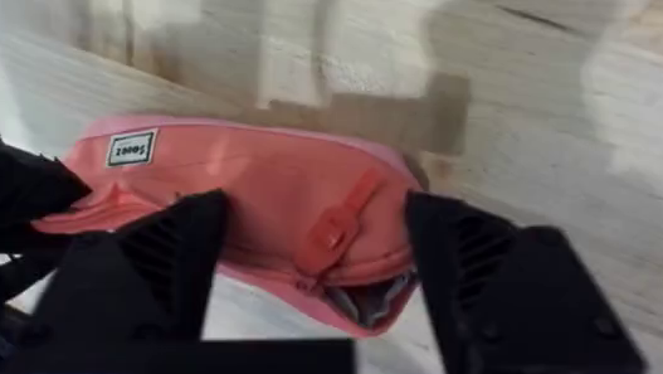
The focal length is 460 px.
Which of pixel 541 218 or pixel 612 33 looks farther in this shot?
pixel 541 218

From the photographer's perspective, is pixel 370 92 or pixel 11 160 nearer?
pixel 11 160

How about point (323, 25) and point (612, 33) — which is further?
point (323, 25)

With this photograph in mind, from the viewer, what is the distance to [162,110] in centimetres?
28.7

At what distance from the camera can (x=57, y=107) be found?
12.27 inches

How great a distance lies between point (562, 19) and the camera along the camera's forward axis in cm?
20.3

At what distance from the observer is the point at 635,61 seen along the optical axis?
202 mm

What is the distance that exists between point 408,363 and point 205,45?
245mm

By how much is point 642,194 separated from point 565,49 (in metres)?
0.081

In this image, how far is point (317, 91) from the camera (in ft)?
0.823

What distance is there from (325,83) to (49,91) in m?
0.200

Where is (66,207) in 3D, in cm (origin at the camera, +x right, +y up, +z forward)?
(-13.5, -1.0, 22.9)

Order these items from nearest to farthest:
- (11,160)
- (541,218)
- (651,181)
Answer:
(11,160), (651,181), (541,218)

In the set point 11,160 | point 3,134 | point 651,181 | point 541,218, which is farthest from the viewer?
point 3,134

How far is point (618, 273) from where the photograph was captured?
0.818 ft

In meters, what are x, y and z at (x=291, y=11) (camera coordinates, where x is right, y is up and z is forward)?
(-0.021, 0.091, 0.235)

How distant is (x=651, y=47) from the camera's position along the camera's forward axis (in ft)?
0.651

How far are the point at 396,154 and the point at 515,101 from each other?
62 millimetres

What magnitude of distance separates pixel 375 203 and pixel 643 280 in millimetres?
149

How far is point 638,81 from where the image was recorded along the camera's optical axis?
206mm

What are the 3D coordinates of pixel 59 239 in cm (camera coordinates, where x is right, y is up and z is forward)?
(-13.8, -2.7, 23.0)

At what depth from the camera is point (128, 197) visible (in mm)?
230

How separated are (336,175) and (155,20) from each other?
144 millimetres
